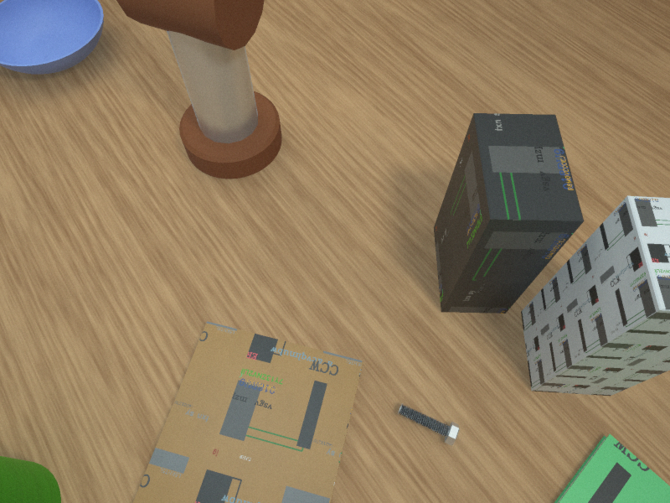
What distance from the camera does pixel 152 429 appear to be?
1.313 ft

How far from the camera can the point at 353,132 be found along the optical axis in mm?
557

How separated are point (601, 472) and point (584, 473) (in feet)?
0.044

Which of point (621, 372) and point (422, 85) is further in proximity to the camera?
point (422, 85)

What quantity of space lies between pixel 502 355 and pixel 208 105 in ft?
1.169

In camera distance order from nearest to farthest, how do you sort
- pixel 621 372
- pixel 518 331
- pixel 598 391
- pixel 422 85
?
pixel 621 372 → pixel 598 391 → pixel 518 331 → pixel 422 85

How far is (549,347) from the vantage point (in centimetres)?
38.4

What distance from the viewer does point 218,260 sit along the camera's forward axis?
47.7 cm

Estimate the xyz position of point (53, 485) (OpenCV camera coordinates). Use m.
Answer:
(-0.217, 0.181, 0.372)

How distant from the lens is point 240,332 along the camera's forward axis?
0.429 m

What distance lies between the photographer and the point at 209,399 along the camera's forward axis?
40.1 centimetres

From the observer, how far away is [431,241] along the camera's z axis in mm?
488

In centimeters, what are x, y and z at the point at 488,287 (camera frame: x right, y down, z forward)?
(12.8, 3.0, 40.1)

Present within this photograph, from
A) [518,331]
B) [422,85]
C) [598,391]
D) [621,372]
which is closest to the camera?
[621,372]

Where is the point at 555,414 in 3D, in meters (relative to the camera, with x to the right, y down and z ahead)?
(0.186, 0.137, 0.407)

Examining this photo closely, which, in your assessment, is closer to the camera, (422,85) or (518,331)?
(518,331)

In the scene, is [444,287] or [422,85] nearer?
[444,287]

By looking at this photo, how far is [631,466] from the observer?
379mm

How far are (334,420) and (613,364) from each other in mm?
211

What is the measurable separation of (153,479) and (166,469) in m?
0.011

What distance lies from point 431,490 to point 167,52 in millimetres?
584

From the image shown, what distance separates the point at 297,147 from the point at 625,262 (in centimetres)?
35.9

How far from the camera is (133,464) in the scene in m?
0.388
